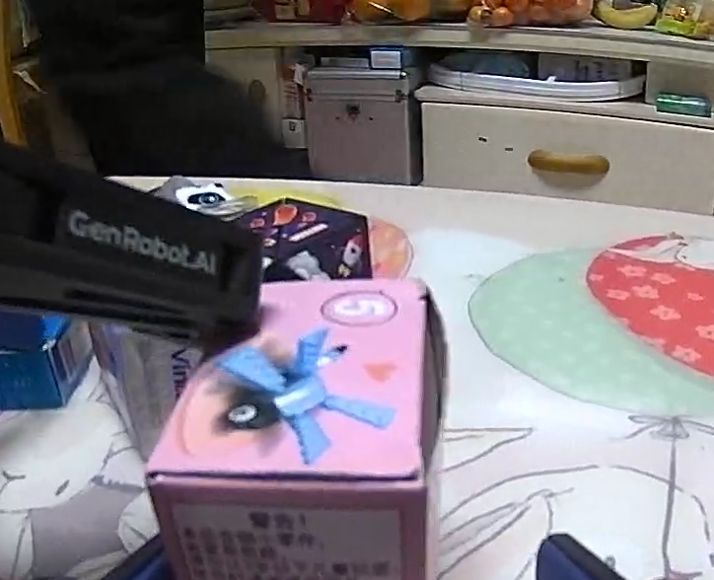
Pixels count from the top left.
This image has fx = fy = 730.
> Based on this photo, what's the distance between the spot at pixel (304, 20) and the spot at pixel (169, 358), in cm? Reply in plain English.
The vector from the spot at pixel (304, 20) to the spot at pixel (169, 358) has a length of 119.6 cm.
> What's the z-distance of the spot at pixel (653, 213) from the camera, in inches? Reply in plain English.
Measured from the camera, the spot at pixel (653, 213) is 14.3 in away.
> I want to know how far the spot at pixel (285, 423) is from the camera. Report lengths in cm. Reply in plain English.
In this image, the depth of the spot at pixel (285, 423) is roughly 10.6 cm.
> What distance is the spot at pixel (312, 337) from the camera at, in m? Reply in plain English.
The estimated depth of the spot at pixel (312, 337) from the camera is 0.130 m.
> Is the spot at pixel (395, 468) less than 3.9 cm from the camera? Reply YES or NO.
NO
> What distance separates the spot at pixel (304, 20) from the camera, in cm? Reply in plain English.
The range from the camera to the spot at pixel (304, 20) is 127.5 cm.
